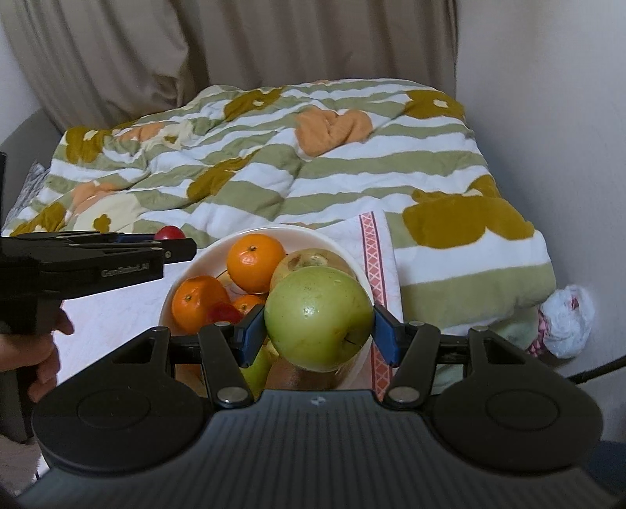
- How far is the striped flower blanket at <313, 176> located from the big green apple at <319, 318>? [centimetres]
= 62.3
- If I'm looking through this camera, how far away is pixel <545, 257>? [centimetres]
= 35.1
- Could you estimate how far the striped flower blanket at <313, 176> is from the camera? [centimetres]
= 70.7
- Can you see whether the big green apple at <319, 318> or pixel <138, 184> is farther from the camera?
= pixel <138, 184>
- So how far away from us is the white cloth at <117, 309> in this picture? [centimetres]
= 30.3
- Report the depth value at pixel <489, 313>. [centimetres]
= 37.1
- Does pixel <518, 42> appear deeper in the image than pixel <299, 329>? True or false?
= true
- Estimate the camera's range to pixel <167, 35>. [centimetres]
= 86.3
